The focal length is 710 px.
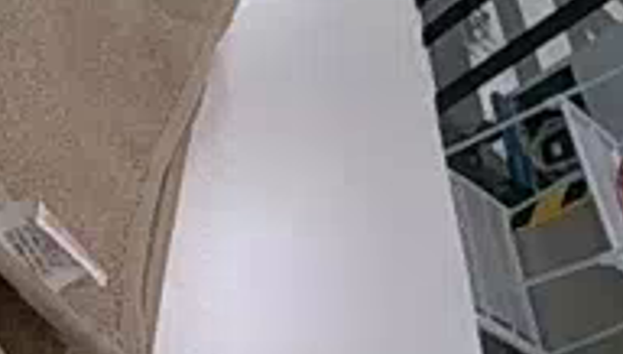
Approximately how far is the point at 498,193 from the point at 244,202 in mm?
2451

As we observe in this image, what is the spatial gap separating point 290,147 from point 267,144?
0.019 meters

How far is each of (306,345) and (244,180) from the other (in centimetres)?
8.8

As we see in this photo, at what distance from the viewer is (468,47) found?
335.1 cm

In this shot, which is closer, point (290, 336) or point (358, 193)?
point (290, 336)

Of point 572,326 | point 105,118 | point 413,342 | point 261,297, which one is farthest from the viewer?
point 572,326

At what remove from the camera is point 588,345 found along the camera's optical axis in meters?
2.184

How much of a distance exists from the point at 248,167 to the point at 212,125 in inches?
1.14

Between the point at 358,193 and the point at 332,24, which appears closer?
the point at 358,193

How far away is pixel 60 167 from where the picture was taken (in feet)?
0.855

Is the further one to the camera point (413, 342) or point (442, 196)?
point (442, 196)

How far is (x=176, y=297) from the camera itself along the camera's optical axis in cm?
28.8

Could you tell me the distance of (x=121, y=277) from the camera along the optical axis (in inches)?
10.17

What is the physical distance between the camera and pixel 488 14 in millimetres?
3790

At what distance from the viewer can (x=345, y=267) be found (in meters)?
0.387

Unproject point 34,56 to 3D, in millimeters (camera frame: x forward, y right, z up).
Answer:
(274, -113, 49)

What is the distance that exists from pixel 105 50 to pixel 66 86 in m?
0.034

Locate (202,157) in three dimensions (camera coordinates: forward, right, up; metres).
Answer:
(0.346, -0.054, 0.010)

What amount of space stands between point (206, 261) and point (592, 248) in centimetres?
221.5

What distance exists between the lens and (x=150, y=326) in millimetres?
261

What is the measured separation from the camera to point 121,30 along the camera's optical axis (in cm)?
32.0

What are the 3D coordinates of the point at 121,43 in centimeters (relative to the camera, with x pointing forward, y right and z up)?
(31.6, -8.7, 6.1)

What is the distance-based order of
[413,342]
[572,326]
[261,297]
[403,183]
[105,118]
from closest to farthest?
1. [105,118]
2. [261,297]
3. [413,342]
4. [403,183]
5. [572,326]
